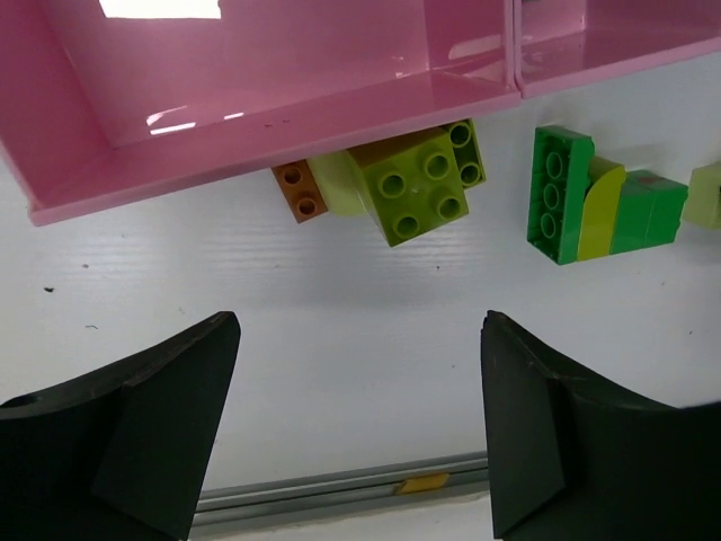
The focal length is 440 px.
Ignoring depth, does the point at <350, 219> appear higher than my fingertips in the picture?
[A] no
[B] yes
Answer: [B] yes
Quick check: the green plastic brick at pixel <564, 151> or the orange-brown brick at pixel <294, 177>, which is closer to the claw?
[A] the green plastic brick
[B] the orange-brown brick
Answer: [B] the orange-brown brick
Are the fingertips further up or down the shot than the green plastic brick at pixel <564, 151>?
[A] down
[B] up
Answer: [A] down
